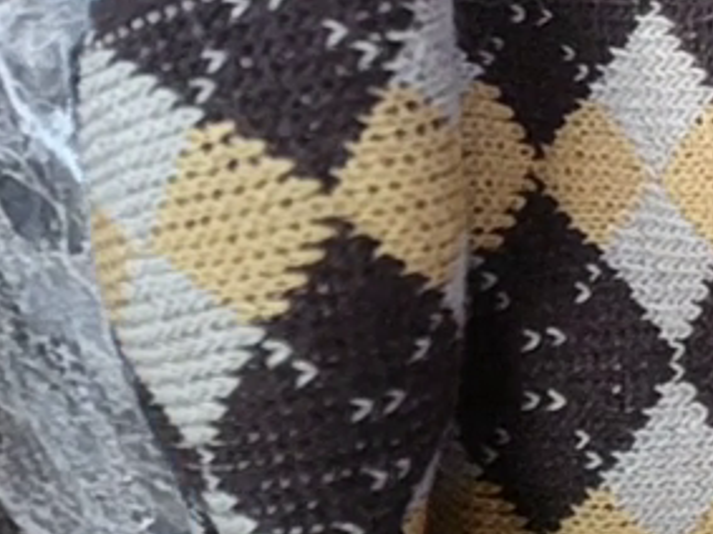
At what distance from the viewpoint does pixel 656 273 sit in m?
0.082

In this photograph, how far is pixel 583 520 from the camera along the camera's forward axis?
82mm

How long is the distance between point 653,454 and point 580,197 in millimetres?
26

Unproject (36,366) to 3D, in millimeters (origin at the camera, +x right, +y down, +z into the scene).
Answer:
(-50, 16, 128)

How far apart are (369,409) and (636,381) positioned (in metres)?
0.030

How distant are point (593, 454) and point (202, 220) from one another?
4.4 centimetres

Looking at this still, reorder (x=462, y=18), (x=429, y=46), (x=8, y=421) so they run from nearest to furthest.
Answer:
(x=429, y=46) < (x=462, y=18) < (x=8, y=421)

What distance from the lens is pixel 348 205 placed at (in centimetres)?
6.3

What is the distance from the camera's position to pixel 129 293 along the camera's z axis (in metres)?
0.069

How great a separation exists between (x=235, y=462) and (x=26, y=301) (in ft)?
0.245

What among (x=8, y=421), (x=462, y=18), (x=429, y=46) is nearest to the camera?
(x=429, y=46)

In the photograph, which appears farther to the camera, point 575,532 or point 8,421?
point 8,421

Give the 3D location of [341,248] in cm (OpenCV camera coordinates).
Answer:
(-0.1, -0.1, 6.4)

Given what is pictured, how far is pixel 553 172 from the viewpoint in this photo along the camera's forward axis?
84mm

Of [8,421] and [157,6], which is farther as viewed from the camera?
[8,421]

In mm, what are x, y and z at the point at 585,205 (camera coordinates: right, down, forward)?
(23, -6, 84)

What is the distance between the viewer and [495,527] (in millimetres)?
84

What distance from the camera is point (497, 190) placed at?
0.275 ft

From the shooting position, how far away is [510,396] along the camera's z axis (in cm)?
8.3

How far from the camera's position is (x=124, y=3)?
0.066m

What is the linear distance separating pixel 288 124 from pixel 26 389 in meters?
0.087

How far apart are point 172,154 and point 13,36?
2.88 inches
